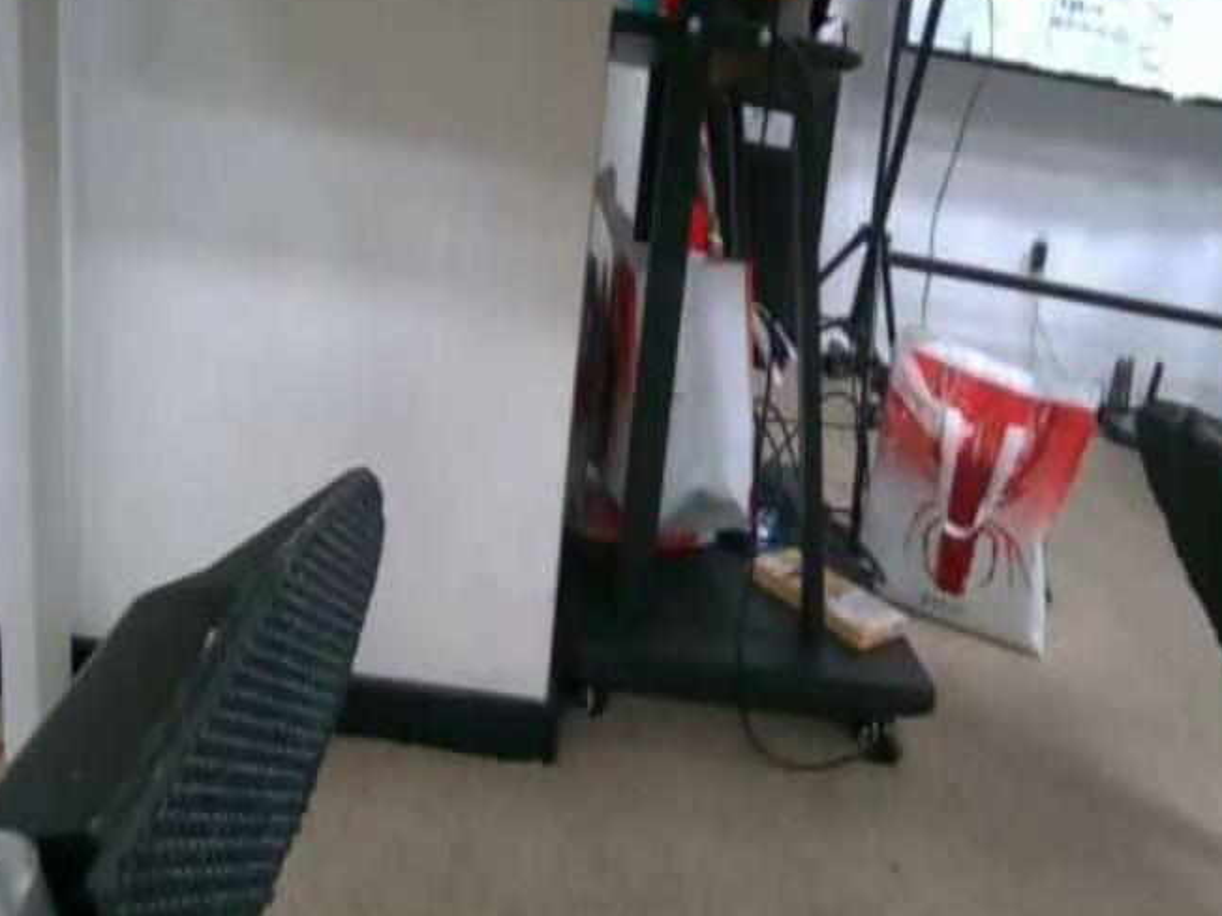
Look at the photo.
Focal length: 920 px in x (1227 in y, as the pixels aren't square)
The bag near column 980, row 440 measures 26.0 centimetres across.
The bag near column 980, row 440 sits 130.9 centimetres from the camera.
